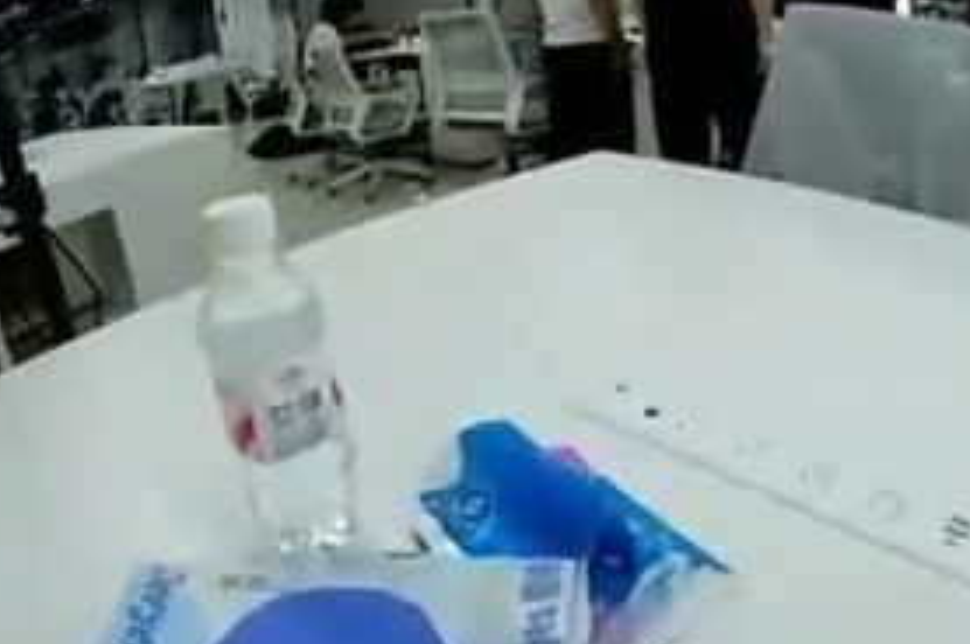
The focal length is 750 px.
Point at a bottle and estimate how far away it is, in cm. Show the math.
Pixel: (278, 397)
Edge pixels: (214, 386), (327, 361)
Span in the image = √((327 - 214)² + (386 - 361)²) = 116 px
Actual span ≈ 5.4 cm
Distance = focal length · actual span / span in the image = 750 · 5.4 / 116 = 34.9 cm
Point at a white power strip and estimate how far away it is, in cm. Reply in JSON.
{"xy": [824, 484], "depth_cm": 38.8}
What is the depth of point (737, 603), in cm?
32.4
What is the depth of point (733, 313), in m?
0.587
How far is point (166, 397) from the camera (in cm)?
56.3
